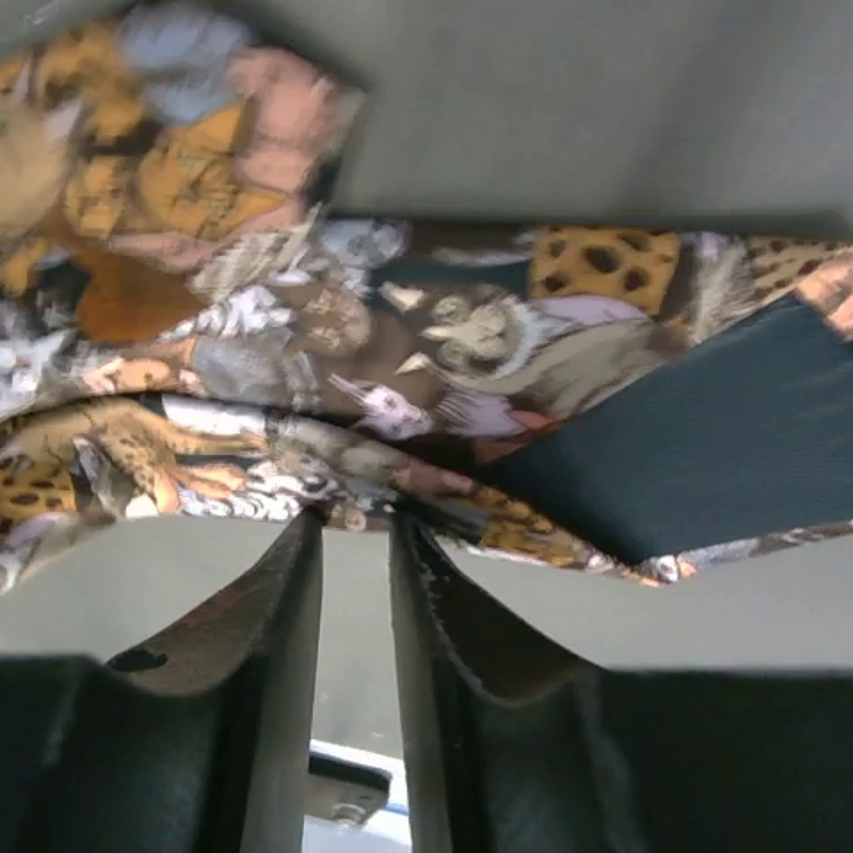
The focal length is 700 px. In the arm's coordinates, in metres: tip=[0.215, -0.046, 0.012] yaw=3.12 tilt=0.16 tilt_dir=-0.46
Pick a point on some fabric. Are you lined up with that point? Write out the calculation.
Fabric: at (653, 407)
Where the gripper would land: (357, 526)
Offset right in the image ≈ 0.047 m
Offset up in the image ≈ 0.047 m
Image right, in the arm's axes = (cos(yaw), sin(yaw)) = (cos(3.12), sin(3.12)) = (-1.000, 0.022)
Image up, in the arm's axes = (-sin(yaw), cos(yaw)) = (-0.022, -1.000)
Move = offset right · image right + offset up · image up = 0.047 · (-1.000, 0.022) + 0.047 · (-0.022, -1.000) = (-0.048, -0.046) m
New position = tip + move = (0.215, -0.046) + (-0.048, -0.046) = (0.167, -0.092) m
Length of the move = √((-0.048)² + (-0.046)²) = 0.066 m
Lined up (within 0.02 m)? 0.066 ≥ 0.02, so no
